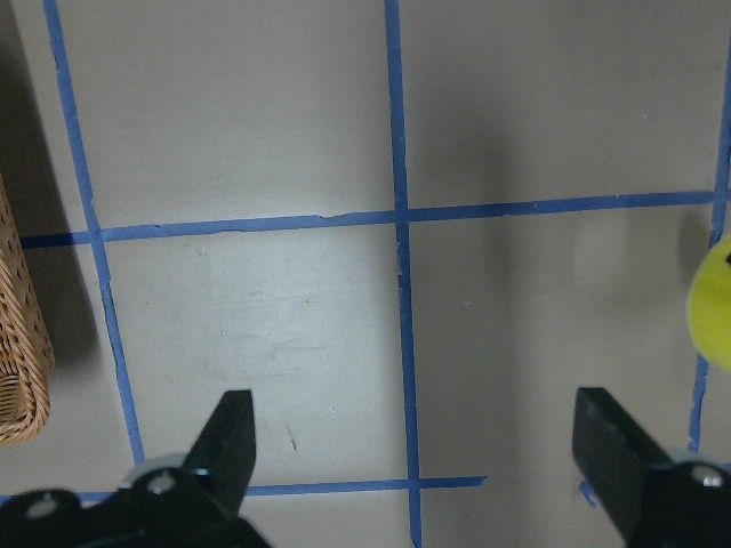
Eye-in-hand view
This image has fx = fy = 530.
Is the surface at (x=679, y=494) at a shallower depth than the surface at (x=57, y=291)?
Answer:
Yes
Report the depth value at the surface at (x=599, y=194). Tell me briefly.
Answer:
Approximately 40.1 centimeters.
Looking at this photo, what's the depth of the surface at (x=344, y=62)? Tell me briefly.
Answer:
Maybe 37.9 centimeters.
